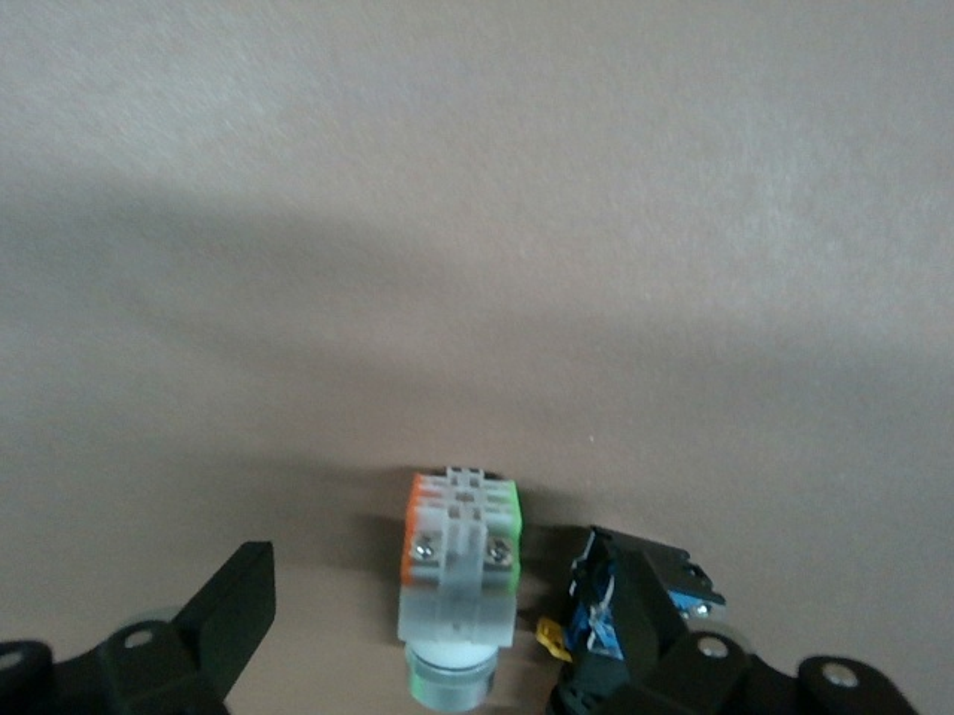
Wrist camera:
Work out how the tool tip must move in its own frame to touch the black-bodied switch at (598, 575).
Answer:
4.3 centimetres right; 0.2 centimetres up; 0.1 centimetres back.
